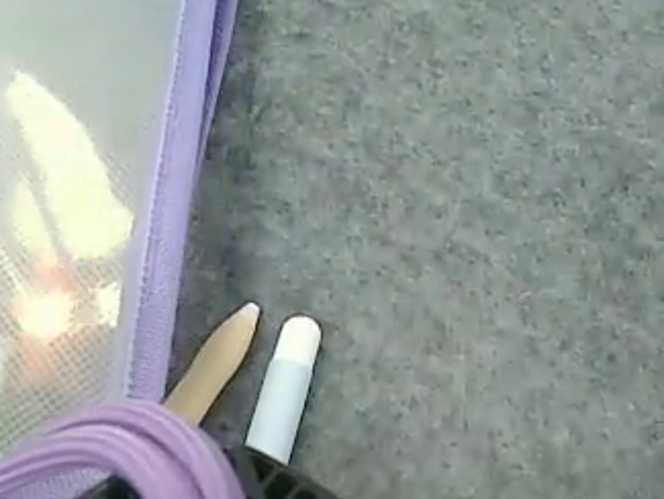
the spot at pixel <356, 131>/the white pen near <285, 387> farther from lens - The spot at pixel <356, 131>.
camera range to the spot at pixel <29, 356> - 24.1 cm.
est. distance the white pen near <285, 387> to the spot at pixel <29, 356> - 6.8 cm.
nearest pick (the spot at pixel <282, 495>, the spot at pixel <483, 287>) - The spot at pixel <282, 495>.
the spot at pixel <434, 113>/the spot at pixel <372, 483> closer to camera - The spot at pixel <372, 483>.
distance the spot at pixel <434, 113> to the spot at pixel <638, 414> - 11.2 cm.
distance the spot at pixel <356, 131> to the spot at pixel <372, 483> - 11.2 cm.
